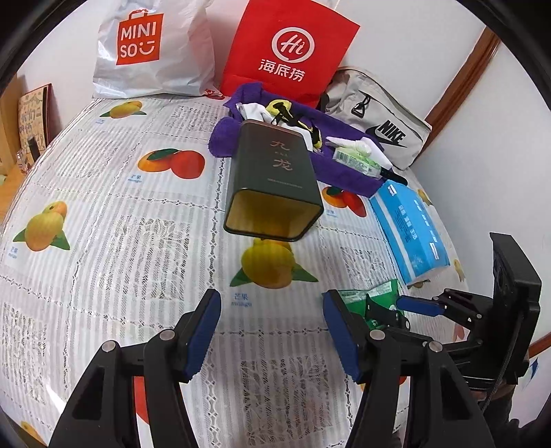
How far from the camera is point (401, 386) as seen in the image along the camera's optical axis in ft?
0.554

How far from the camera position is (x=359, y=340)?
7.3 cm

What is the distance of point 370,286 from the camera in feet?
0.754

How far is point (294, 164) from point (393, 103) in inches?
17.44

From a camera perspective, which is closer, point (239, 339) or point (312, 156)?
point (239, 339)

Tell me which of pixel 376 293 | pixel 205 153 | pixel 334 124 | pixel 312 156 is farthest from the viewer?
pixel 334 124

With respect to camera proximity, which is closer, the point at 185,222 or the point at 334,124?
the point at 185,222

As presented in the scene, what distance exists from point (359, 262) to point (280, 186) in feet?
0.482

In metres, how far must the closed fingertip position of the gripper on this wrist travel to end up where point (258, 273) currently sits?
0.060

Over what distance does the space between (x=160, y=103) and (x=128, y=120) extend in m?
0.079

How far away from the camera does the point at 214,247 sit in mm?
188

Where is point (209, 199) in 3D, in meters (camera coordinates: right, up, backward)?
(-0.066, 0.042, -0.213)

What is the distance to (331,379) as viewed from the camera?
15.6 cm

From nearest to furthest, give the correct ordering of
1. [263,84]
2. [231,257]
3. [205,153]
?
[231,257]
[205,153]
[263,84]

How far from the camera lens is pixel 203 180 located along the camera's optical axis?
0.735 ft

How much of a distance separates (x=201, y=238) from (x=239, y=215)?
0.042 m

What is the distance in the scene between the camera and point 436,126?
533 millimetres

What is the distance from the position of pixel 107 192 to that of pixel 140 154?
69 millimetres

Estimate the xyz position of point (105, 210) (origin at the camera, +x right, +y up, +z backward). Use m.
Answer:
(-0.164, 0.029, -0.160)

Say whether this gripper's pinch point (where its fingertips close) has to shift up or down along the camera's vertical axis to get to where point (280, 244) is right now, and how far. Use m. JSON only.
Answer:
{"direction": "up", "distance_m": 0.029}

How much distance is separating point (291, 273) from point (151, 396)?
16.9cm

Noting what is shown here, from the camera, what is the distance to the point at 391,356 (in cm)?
6.0

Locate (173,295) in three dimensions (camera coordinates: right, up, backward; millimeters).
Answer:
(-78, -45, -151)

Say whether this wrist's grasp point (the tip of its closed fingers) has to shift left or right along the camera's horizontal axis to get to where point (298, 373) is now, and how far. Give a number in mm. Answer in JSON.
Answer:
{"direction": "right", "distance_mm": 22}

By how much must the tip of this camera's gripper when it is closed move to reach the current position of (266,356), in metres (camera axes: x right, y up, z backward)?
(-0.004, -0.059, -0.021)

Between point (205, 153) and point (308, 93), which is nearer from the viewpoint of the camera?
point (205, 153)

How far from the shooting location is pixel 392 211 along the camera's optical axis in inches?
11.19
